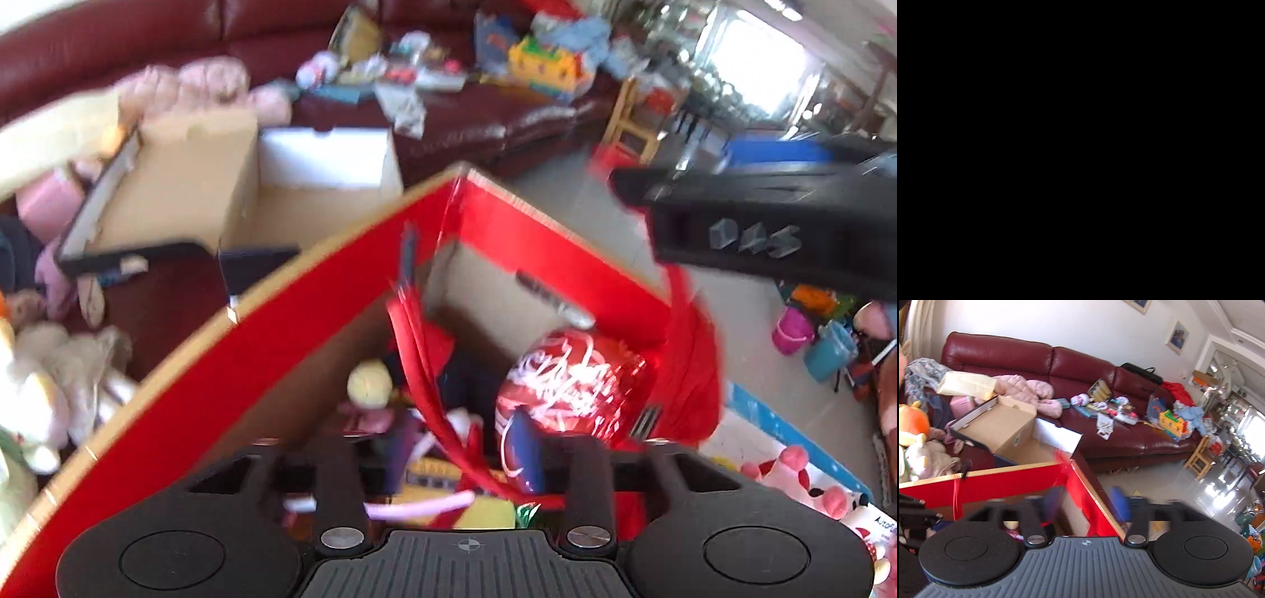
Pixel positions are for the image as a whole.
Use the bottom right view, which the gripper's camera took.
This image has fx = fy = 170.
Query: Quick one: depth of the open brown carton @ column 1008, row 431?
Result: Roughly 0.58 m from the viewpoint.
Query: Quick one: depth of point column 1158, row 550?
Result: Roughly 0.05 m from the viewpoint.
Query: In this picture, how far from the camera is the wooden chair @ column 1198, row 455?
Result: 2.15 m, roughly.
Query: Need to know the nearer one: point column 1160, row 500 or the thin red strap @ column 955, row 497.
Result: Pretty sure it's the thin red strap @ column 955, row 497.
Query: Would you say point column 1137, row 366 sits under 1.1 m away from the camera? True or false?
Result: False.
Query: how far away is point column 1186, row 423 from the dark red sofa @ column 1082, row 364
Result: 1.31 m or so.
Query: Would point column 1186, row 423 be farther from the viewpoint than the dark red sofa @ column 1082, row 364? True or false?
Result: True.
Query: Point column 1067, row 519 or point column 1057, row 361, farther from camera?
Result: Point column 1057, row 361, it's more distant.
